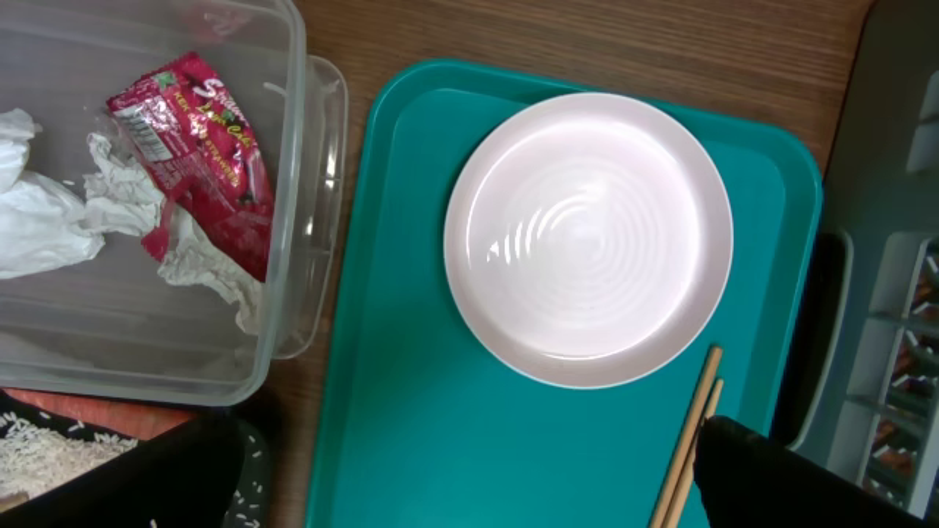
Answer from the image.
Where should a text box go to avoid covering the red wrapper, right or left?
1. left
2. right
2
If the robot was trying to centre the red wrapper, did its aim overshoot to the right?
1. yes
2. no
1
